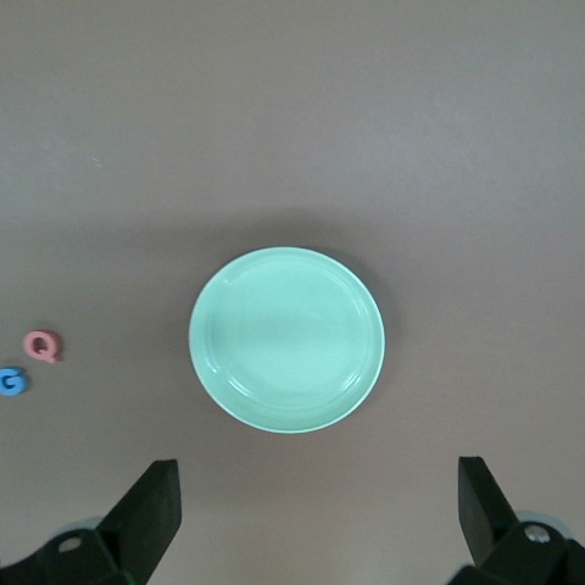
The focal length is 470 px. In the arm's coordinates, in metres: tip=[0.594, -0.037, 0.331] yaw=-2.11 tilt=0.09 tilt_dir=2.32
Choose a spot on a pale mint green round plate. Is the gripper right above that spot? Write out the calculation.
Pale mint green round plate: pixel (289, 335)
Spot straight below the gripper: (344, 287)
Gap right in the image ≈ -0.059 m
Gap up in the image ≈ -0.052 m
Image right, in the arm's axes = (cos(yaw), sin(yaw)) = (cos(-2.11), sin(-2.11)) = (-0.513, -0.858)
Image up, in the arm's axes = (-sin(yaw), cos(yaw)) = (0.858, -0.513)
Move = gap right × image right + gap up × image up = -0.059 × (-0.513, -0.858) + (-0.052) × (0.858, -0.513) = (-0.014, 0.077) m
Goal = tip + move = (0.594, -0.037) + (-0.014, 0.077) = (0.580, 0.040) m
Length of the move = √((-0.014)² + 0.077²) = 0.078 m
Lined up (within 0.02 m)? 0.078 ≥ 0.02, so no
